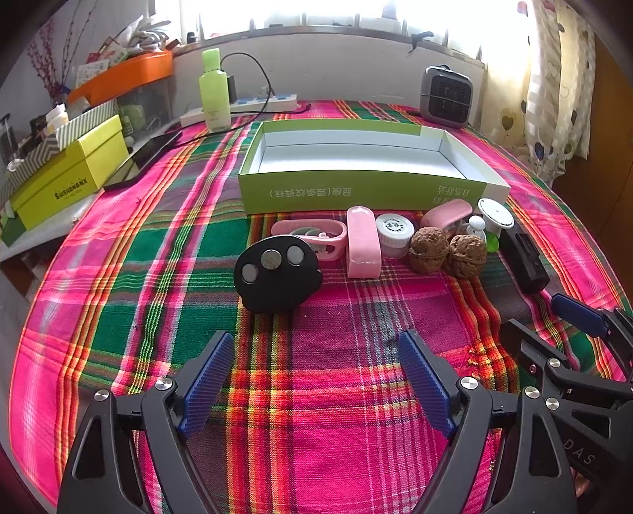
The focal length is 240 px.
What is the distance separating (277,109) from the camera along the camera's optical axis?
40.9 cm

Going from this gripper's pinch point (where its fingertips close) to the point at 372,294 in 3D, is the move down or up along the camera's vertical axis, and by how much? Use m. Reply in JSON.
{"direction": "up", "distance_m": 0.020}

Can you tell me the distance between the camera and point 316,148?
26.4 centimetres

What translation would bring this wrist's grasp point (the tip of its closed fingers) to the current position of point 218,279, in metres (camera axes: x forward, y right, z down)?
(0.014, -0.061, -0.028)

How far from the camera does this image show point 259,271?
0.125 m

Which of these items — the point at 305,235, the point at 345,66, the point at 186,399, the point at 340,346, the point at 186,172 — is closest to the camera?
the point at 186,399

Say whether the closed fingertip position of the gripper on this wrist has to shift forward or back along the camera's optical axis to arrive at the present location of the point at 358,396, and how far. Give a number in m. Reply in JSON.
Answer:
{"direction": "back", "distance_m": 0.031}

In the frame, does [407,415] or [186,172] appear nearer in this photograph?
[407,415]

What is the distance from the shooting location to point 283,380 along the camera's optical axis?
0.106 meters

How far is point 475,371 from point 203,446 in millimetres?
141

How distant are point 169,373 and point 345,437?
3.70 inches

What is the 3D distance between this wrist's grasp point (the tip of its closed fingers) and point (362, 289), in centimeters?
3.6

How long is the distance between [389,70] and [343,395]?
2.454ft

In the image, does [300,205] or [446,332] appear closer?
[446,332]

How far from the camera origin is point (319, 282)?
5.00 inches

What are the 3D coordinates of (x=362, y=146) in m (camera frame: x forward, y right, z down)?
(0.273, 0.058, -0.152)

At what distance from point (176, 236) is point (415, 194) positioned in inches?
7.61

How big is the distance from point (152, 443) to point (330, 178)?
170 mm

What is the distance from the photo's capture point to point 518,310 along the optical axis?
124 millimetres

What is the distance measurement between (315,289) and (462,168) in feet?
0.810

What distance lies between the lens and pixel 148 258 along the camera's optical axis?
0.516 feet

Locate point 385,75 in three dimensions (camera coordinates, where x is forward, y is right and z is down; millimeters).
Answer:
(501, 193, -539)

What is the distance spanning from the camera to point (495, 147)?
0.367m

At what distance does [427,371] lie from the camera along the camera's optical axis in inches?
3.11

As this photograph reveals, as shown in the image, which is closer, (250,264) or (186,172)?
(250,264)

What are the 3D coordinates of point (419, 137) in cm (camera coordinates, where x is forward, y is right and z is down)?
(26.7, 13.6, -17.2)

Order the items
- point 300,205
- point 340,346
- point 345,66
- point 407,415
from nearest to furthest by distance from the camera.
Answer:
point 407,415 → point 340,346 → point 300,205 → point 345,66
